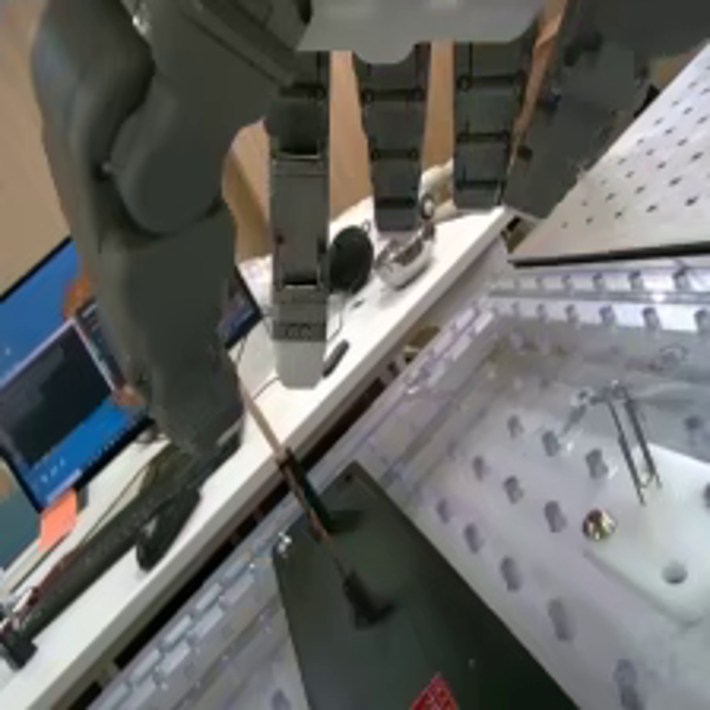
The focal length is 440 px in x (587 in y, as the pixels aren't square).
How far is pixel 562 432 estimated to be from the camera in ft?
0.65

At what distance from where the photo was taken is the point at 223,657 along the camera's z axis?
0.24 metres

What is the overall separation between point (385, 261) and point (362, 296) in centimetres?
14.1

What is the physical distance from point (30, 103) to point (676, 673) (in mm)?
2988

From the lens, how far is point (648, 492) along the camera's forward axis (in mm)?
141

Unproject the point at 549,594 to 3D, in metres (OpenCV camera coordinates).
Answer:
(0.066, 0.063, 0.150)

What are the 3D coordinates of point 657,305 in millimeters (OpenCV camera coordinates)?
(151, -18, 219)

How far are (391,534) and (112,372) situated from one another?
0.86 m

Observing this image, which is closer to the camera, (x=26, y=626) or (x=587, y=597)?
(x=587, y=597)

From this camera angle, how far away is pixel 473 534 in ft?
0.63

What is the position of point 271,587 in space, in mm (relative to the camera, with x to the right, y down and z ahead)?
(-54, 107, 262)

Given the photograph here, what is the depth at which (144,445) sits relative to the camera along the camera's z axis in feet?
3.93

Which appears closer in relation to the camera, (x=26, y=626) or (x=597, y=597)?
(x=597, y=597)

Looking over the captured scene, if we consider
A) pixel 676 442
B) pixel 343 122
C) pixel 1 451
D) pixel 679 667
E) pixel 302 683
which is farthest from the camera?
pixel 343 122

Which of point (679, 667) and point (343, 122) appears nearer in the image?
point (679, 667)

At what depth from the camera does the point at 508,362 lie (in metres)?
0.27

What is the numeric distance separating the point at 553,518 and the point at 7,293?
3.446ft

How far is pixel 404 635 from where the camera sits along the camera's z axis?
16.5 centimetres

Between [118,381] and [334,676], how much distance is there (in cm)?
87.1

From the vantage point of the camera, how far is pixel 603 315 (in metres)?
0.24

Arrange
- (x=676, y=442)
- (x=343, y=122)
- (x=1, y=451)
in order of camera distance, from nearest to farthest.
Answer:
(x=676, y=442)
(x=1, y=451)
(x=343, y=122)

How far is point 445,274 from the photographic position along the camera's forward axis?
2.242 feet

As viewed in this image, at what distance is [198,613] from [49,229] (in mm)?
2628
